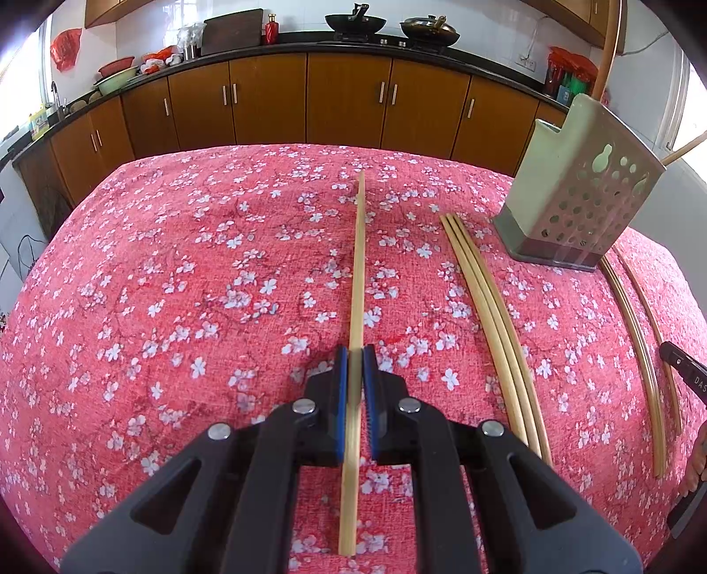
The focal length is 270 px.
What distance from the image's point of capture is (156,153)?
3.837 feet

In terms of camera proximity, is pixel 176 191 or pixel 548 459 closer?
pixel 548 459

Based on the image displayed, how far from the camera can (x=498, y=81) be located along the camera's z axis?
0.869 metres

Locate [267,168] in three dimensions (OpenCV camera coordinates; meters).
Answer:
(-0.081, -0.116, 0.237)

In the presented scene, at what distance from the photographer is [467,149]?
119.6 centimetres

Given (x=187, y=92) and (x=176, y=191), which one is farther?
(x=187, y=92)

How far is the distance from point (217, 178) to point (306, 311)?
177 mm

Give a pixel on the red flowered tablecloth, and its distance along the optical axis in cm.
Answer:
(176, 287), 14.2 cm

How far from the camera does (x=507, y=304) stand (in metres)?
0.157

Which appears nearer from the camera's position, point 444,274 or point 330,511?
point 330,511

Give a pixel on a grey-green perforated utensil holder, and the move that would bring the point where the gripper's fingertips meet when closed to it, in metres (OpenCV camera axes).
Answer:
(574, 189), offset (0.155, -0.104, 0.001)

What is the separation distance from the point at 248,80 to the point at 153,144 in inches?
28.61

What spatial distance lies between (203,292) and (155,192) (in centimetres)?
16.1

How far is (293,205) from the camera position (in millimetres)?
199

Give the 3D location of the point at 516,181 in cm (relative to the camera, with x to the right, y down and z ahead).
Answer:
(13.4, -8.8, 18.0)

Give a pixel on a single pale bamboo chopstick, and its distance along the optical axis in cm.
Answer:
(359, 264), 16.2 cm

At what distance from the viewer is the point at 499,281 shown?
0.169 meters

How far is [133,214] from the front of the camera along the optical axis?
7.31 inches

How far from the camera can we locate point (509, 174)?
1276 mm

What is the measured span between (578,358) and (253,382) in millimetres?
200
